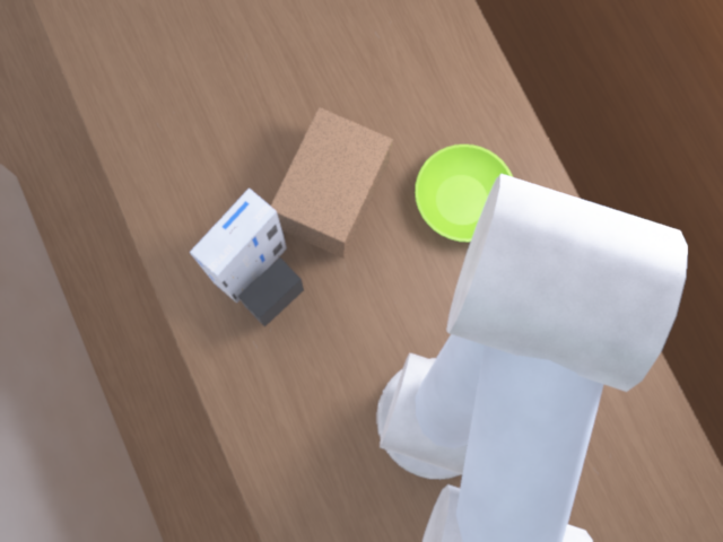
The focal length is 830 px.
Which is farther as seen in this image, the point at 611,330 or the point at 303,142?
the point at 303,142

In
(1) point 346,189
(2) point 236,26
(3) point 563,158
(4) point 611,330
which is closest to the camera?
(4) point 611,330

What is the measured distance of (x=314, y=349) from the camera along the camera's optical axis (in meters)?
1.02

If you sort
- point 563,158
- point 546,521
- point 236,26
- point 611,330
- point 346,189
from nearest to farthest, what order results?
1. point 611,330
2. point 546,521
3. point 346,189
4. point 236,26
5. point 563,158

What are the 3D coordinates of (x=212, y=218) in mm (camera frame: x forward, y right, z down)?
(1054, -188, -67)

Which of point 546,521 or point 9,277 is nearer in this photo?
point 546,521

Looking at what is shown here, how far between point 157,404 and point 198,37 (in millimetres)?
993

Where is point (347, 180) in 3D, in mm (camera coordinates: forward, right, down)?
(978, -17, -107)

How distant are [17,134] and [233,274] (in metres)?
1.29

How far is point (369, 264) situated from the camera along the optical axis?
41.26 inches

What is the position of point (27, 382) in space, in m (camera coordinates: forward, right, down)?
(1.392, -0.558, 0.186)

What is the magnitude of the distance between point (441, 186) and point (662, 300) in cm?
60.8

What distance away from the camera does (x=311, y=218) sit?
0.97m

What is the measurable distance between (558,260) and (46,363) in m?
1.28

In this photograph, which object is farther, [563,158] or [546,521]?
[563,158]

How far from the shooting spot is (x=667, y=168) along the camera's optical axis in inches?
47.13

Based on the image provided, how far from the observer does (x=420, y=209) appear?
1.03m

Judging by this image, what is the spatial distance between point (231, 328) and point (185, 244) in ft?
0.40

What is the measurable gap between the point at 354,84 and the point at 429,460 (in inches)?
19.76

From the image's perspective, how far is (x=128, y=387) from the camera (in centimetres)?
185.7

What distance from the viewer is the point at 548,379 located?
1.697 feet

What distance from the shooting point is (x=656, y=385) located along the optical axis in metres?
1.03

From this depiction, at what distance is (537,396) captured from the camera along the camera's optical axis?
0.53 meters
